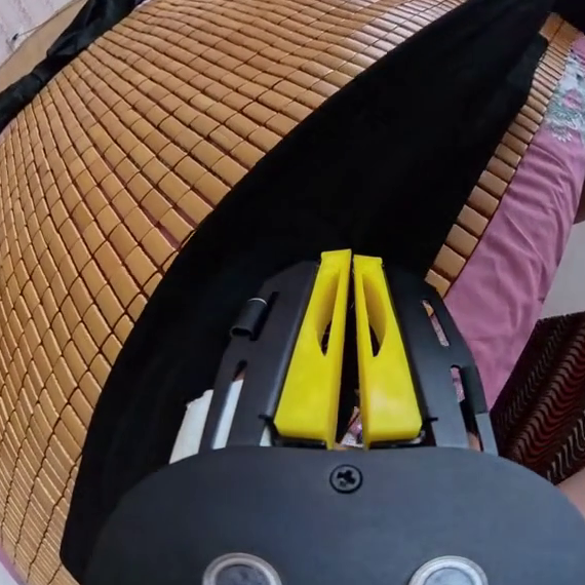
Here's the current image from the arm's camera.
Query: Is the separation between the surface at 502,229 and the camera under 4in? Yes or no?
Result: No.
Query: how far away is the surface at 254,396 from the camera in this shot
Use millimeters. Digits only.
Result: 72
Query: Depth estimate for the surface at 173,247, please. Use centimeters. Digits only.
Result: 23.7
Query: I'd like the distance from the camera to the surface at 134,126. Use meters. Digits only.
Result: 0.285
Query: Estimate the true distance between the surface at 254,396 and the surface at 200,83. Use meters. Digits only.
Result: 0.359
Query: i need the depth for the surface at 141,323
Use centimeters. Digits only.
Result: 22.8
